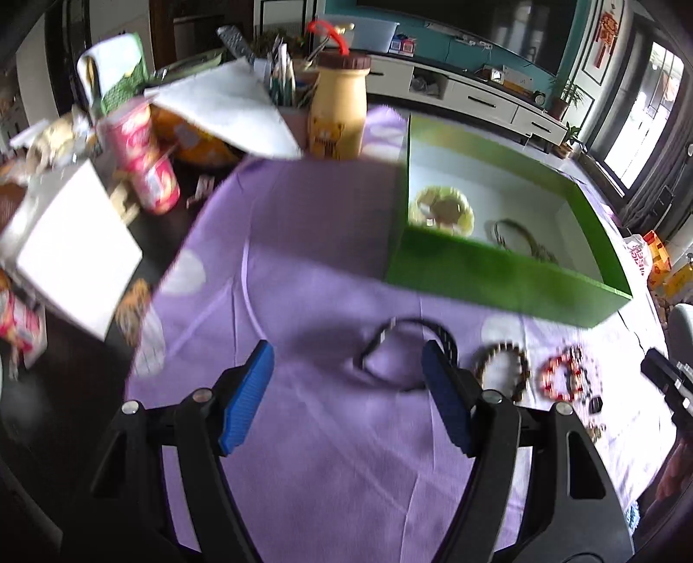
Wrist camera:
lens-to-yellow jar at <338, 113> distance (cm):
26.4
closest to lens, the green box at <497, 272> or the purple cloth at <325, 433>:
purple cloth
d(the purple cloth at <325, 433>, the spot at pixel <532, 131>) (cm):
237.1
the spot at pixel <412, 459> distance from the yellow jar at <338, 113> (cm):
33.5
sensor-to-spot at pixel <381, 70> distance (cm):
130.3
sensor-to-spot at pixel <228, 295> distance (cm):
19.6
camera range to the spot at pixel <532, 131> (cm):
150.5
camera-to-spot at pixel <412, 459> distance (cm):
14.3
